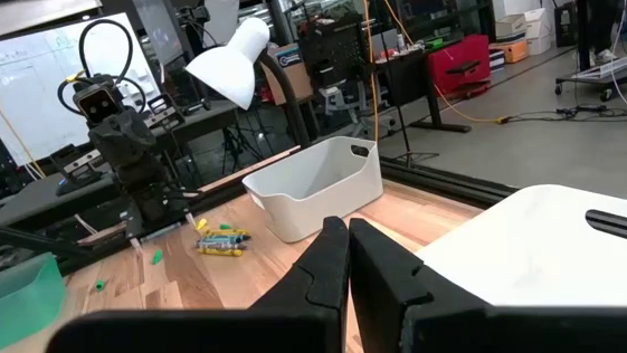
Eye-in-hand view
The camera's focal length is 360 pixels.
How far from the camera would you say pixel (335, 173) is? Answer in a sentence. It's 66.2 cm away.
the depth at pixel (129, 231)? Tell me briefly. About 68.5 cm from the camera.
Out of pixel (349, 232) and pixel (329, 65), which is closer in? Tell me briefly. Closer: pixel (349, 232)
